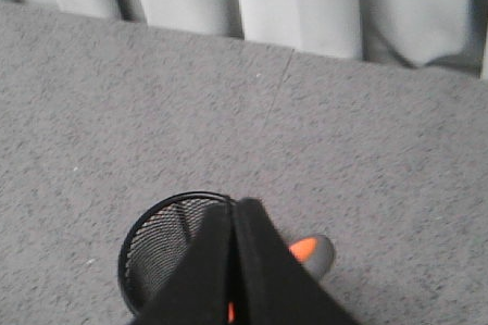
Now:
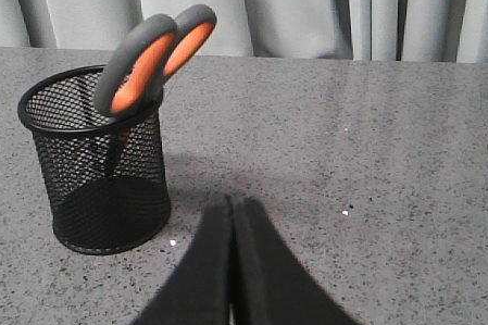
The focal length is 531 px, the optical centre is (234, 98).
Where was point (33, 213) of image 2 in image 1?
hidden
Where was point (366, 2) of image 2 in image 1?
out of view
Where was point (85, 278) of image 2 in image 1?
out of view
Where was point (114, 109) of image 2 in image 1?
out of view
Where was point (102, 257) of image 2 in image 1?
out of view
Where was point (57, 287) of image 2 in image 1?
out of view
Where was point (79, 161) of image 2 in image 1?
out of view
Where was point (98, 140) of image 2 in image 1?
out of view
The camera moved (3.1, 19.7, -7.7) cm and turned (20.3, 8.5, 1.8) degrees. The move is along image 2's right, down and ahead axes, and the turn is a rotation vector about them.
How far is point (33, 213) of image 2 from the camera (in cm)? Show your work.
Match in image 1: hidden, so can't triangulate
Estimated depth ≈ 37.9 cm
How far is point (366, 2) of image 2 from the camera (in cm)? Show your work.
Match in image 1: out of view, so can't triangulate
Estimated depth ≈ 56.3 cm
